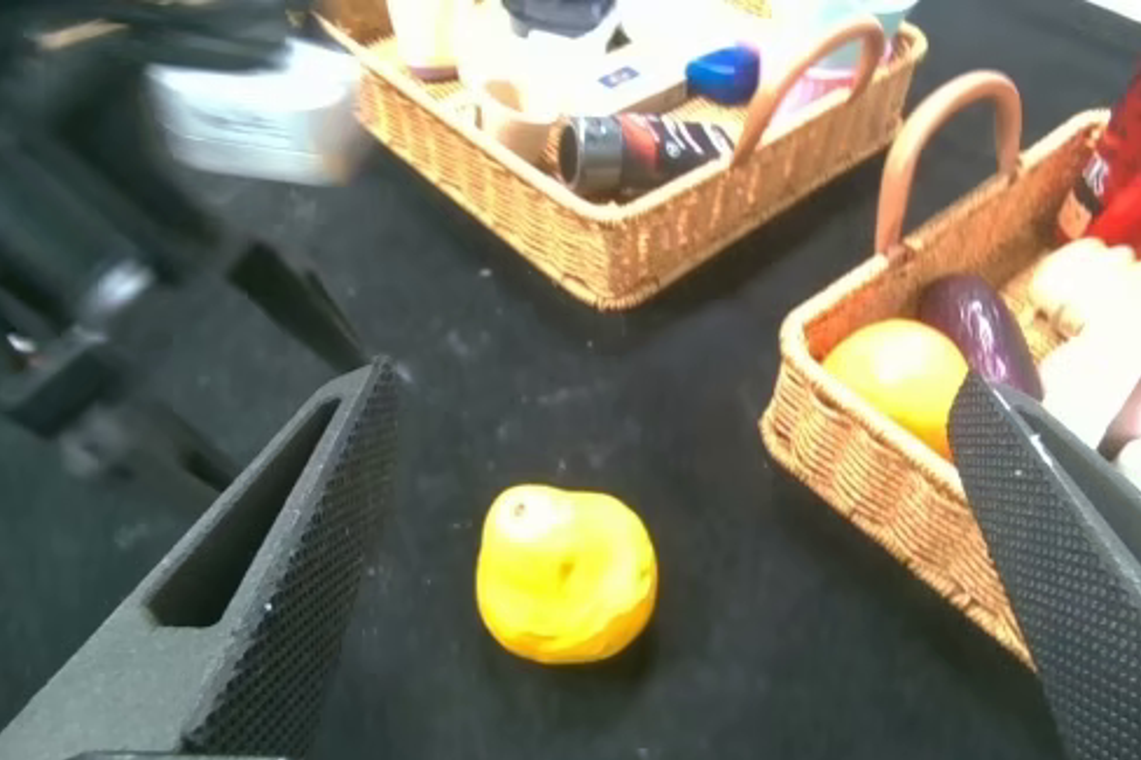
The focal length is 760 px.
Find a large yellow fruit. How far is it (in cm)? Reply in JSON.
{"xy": [566, 564], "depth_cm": 27.4}
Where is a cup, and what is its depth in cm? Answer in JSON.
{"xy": [515, 115], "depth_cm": 50.7}
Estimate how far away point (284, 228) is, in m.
0.496
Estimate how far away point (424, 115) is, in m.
0.479
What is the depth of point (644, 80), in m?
0.553
